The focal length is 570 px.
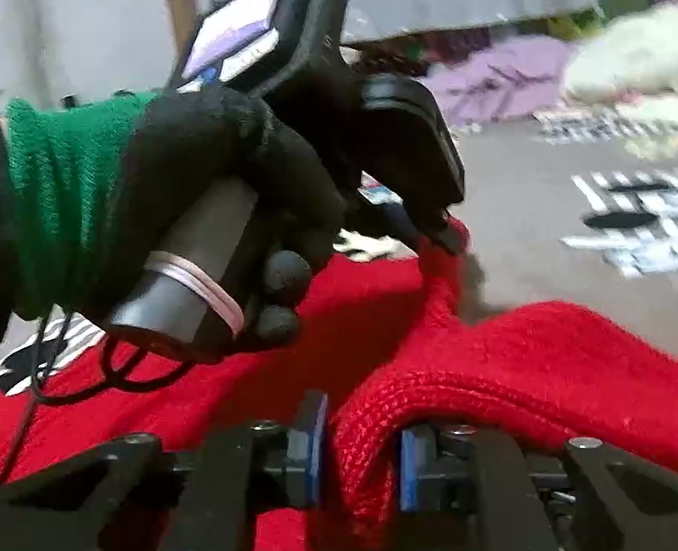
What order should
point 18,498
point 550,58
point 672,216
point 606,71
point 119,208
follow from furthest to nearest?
point 550,58, point 606,71, point 672,216, point 119,208, point 18,498

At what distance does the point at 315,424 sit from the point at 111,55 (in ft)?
7.617

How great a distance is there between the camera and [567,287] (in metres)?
0.336

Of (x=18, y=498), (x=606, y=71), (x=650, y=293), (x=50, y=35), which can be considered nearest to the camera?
(x=18, y=498)

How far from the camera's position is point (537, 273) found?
0.369 meters

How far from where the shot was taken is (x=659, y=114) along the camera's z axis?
32.86 inches

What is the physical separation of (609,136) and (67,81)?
2164 mm

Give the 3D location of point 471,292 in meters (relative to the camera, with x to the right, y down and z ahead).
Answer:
(0.086, 0.011, 0.366)

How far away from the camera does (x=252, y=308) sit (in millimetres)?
193

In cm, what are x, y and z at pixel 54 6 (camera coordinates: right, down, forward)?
(-123.1, -114.2, 203.9)

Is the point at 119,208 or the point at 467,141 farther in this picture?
the point at 467,141

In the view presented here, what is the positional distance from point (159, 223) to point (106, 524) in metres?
0.121

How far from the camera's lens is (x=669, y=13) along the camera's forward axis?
887mm

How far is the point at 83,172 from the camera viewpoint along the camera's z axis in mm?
163

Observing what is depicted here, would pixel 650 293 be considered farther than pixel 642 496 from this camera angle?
Yes

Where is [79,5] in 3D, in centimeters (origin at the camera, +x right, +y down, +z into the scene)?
(-108.3, -110.9, 200.4)

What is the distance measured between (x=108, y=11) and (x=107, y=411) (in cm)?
218.1

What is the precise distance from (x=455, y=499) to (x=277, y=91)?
159 mm

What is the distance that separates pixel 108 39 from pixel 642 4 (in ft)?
6.385

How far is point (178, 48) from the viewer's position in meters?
1.942

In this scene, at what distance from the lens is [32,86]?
2.108 meters

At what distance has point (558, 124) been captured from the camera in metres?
1.037

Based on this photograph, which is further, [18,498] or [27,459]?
[27,459]
